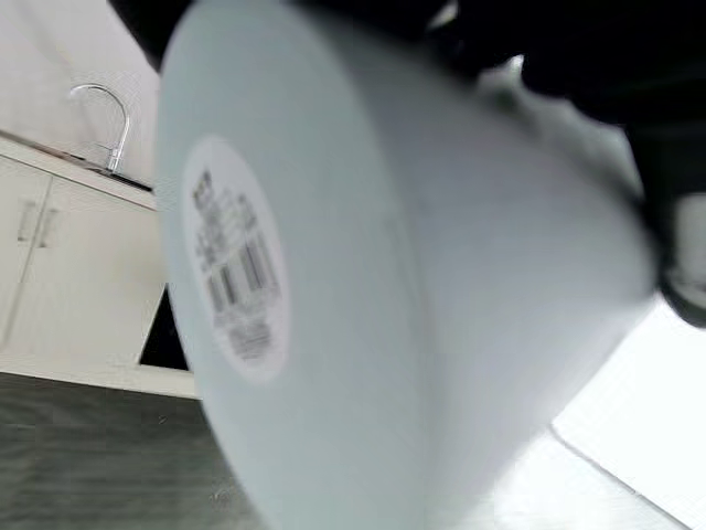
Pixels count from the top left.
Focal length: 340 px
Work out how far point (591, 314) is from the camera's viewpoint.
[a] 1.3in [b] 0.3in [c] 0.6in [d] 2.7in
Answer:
[d] 2.7in
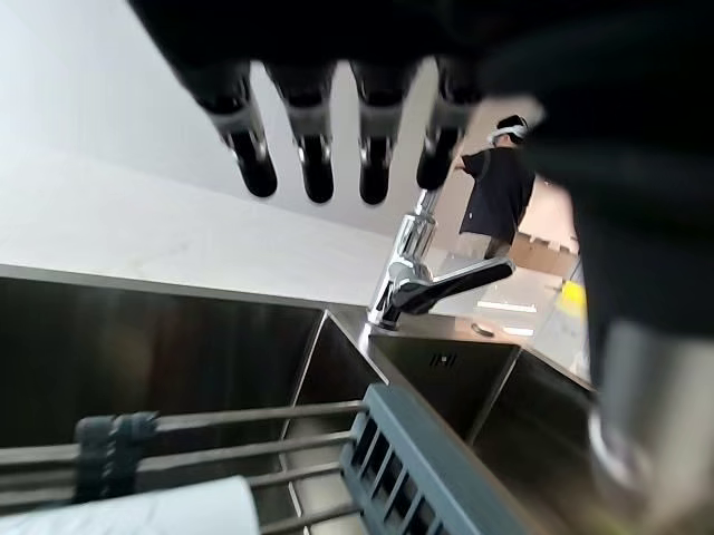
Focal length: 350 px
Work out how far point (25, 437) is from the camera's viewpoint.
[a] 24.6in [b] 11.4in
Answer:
[b] 11.4in
